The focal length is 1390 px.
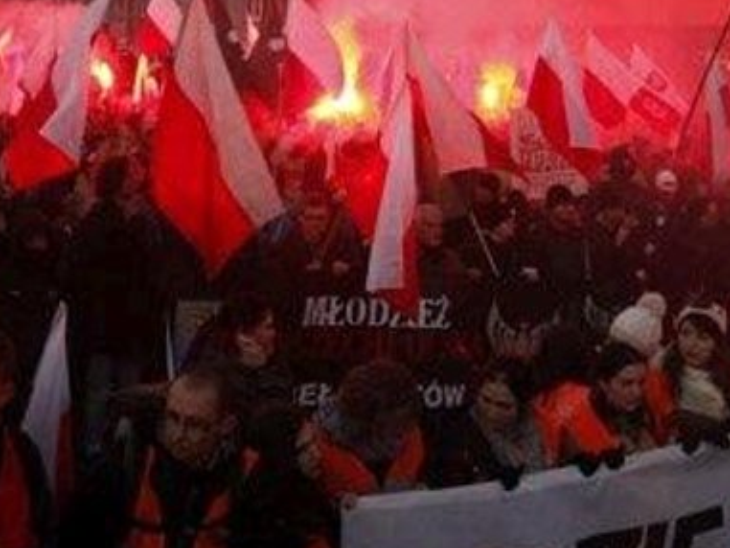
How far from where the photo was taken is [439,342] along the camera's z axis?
7.63 meters

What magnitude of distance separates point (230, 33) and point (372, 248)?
950cm

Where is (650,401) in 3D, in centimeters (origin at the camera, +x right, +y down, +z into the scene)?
(119, 53, 597)

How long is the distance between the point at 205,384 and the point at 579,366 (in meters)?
2.46

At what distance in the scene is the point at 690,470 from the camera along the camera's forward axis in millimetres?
5289

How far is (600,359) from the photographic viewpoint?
225 inches

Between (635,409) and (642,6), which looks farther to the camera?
(642,6)

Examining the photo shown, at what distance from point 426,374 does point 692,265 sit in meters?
4.81

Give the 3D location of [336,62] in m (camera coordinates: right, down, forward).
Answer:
(-0.27, -1.99, 13.01)

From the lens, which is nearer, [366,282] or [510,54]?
[366,282]

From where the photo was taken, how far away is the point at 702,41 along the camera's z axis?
113 feet

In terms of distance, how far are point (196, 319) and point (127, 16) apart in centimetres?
7172

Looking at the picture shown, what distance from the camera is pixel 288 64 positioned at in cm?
1364

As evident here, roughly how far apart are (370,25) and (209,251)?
35.6 metres

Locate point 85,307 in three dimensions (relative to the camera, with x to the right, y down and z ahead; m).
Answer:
(-1.61, 0.19, 7.92)

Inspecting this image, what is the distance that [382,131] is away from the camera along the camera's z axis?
9088 millimetres

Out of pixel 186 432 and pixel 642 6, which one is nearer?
pixel 186 432

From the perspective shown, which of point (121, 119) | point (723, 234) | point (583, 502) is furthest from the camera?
point (121, 119)

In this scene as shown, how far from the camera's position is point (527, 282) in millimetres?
8626

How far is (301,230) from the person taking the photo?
7.99m

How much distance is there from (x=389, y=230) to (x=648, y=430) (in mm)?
1951

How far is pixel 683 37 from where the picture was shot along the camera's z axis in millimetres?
35026

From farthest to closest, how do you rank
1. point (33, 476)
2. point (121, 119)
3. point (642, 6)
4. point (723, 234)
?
point (642, 6), point (121, 119), point (723, 234), point (33, 476)
